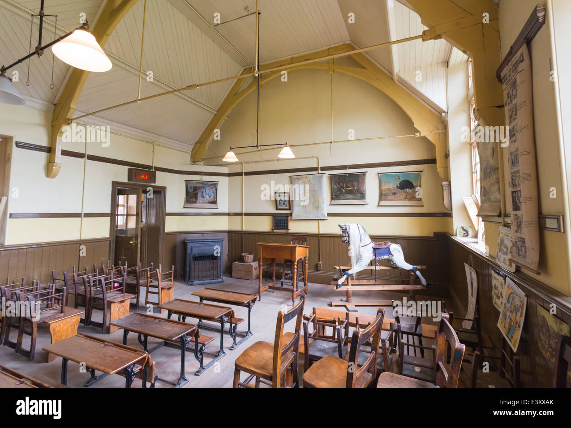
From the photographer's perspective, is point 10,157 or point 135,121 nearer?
point 10,157

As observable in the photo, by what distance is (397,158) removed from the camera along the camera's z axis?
6.18 m

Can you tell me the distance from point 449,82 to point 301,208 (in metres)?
4.17

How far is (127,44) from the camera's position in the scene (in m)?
5.17

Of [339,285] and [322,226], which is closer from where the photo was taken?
[339,285]

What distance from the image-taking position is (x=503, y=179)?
8.18 ft

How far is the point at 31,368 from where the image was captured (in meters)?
3.03

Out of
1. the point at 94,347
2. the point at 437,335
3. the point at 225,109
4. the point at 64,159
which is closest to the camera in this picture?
the point at 437,335

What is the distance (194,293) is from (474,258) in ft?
13.0

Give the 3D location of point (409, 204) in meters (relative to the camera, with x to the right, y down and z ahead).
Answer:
(2.88, -0.21, 6.06)

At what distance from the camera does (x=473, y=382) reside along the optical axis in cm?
179

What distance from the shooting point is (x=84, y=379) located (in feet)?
9.18

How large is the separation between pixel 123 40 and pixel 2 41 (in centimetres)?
177

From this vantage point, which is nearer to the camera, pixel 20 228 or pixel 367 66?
pixel 20 228

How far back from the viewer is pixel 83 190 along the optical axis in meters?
5.65

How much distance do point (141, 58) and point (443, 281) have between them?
23.9ft

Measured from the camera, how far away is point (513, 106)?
199cm

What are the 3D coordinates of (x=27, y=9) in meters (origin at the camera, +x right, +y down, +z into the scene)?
(-3.93, -3.11, 3.95)

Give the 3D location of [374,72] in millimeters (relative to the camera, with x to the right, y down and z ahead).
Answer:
(2046, -3257, 6007)

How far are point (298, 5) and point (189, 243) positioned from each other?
237 inches

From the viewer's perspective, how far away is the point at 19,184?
4.70 m

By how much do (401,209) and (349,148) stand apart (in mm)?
1994

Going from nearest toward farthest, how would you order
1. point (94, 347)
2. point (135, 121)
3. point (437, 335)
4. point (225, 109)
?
1. point (437, 335)
2. point (94, 347)
3. point (135, 121)
4. point (225, 109)
